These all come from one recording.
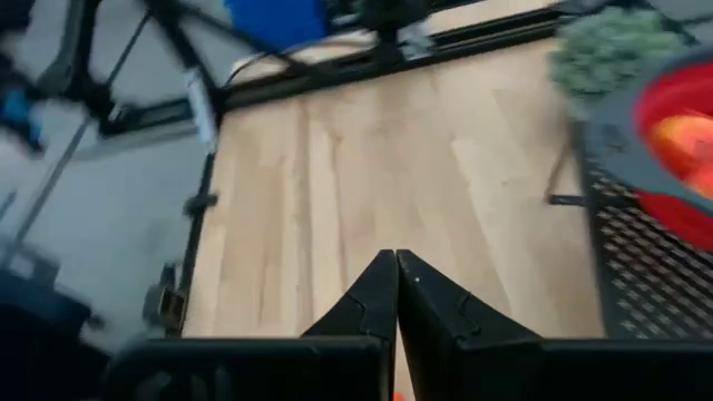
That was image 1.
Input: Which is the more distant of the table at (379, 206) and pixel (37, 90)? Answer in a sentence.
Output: Of the table at (379, 206) and pixel (37, 90), the one farther from the camera is pixel (37, 90).
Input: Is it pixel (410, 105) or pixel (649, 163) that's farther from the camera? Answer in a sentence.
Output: Of pixel (410, 105) and pixel (649, 163), the one sitting further away is pixel (410, 105).
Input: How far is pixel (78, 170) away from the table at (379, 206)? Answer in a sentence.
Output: The segment joining pixel (78, 170) and the table at (379, 206) has a length of 89.2 in.
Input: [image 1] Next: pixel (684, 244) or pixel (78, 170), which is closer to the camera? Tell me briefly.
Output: Depth-wise, of pixel (684, 244) and pixel (78, 170), the nearer is pixel (684, 244).
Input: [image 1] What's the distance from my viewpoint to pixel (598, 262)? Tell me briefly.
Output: The range from the camera to pixel (598, 262) is 11.6 in.
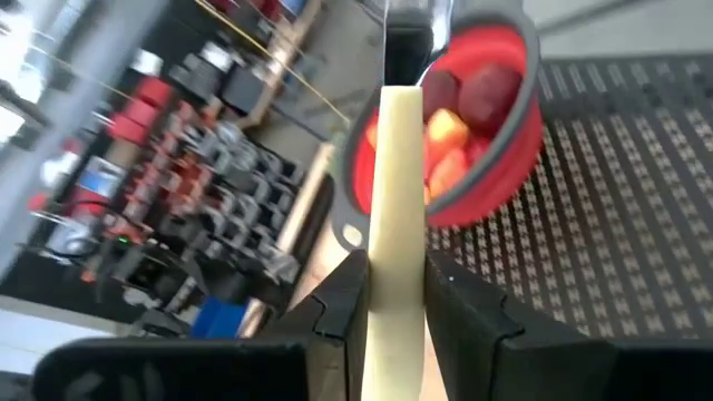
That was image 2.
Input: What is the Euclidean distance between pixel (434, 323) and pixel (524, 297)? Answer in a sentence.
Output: The real-world distance between pixel (434, 323) and pixel (524, 297) is approximately 7.3 in.
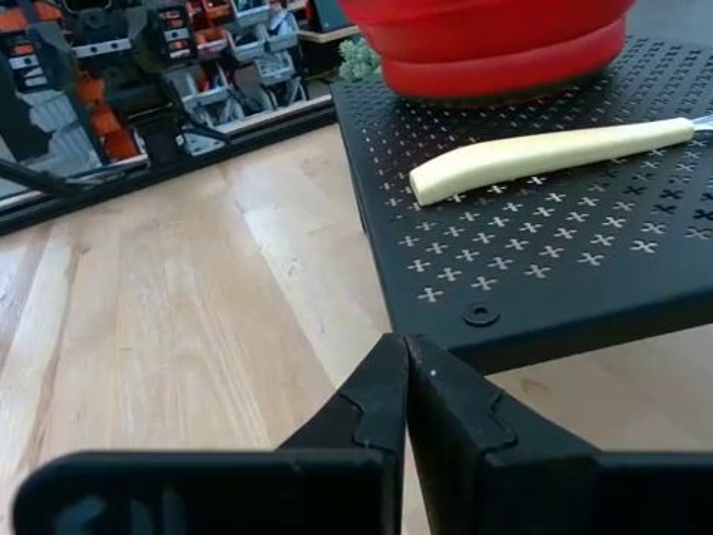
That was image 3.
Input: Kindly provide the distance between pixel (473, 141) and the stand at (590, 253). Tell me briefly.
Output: From pixel (473, 141) to the stand at (590, 253) it is 4.0 in.
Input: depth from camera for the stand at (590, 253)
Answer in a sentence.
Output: The stand at (590, 253) appears at a camera distance of 5.5 in.
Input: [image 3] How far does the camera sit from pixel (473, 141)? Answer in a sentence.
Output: From where the picture was taken, pixel (473, 141) is about 8.8 in away.
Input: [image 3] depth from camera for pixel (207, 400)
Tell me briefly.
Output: Looking through the camera, pixel (207, 400) is about 12.4 in away.
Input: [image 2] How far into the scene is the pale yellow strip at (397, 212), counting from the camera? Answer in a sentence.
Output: The image puts the pale yellow strip at (397, 212) at a depth of 4.1 in.
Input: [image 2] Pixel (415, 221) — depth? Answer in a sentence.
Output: From where the picture was taken, pixel (415, 221) is about 4.1 in away.
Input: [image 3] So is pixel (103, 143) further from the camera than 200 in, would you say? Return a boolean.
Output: False
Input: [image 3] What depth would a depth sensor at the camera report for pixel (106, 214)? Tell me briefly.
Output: Measured from the camera, pixel (106, 214) is 25.2 in away.
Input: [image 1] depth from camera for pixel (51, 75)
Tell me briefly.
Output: Along the camera's viewing axis, pixel (51, 75) is 25.3 in out.
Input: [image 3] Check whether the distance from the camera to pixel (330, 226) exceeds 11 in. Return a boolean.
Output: True
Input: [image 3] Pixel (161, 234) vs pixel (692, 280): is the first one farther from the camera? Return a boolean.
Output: True
